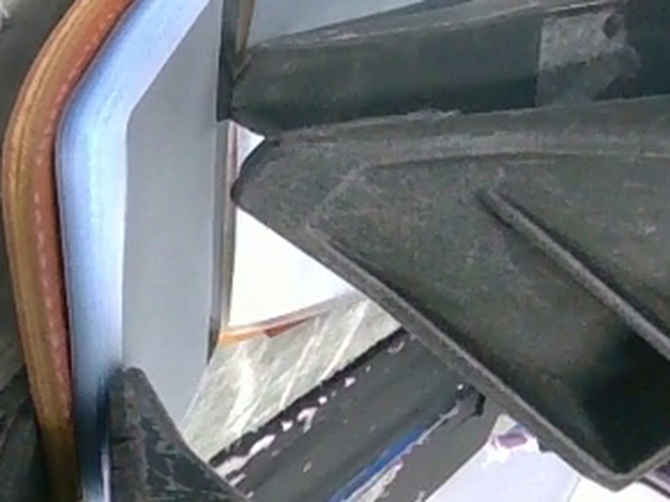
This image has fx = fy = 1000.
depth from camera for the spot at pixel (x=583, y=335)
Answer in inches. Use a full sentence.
The distance between the lens and the spot at pixel (x=583, y=335) is 6.9 in.
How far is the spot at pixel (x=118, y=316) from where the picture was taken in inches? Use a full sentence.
The distance between the lens and the spot at pixel (x=118, y=316) is 5.3 in.
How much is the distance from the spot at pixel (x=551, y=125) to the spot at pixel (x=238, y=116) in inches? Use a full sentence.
The direct distance between the spot at pixel (x=551, y=125) and the spot at pixel (x=238, y=116) works out to 2.1 in.
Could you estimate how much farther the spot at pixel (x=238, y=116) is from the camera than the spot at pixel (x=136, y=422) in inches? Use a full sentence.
How much farther the spot at pixel (x=238, y=116) is than the spot at pixel (x=136, y=422) from the camera: 2.4 in.
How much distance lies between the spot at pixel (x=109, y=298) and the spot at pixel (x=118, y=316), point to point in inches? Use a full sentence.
Measured in 3D, the distance from the spot at pixel (x=109, y=298) to the spot at pixel (x=118, y=316) is 0.2 in.
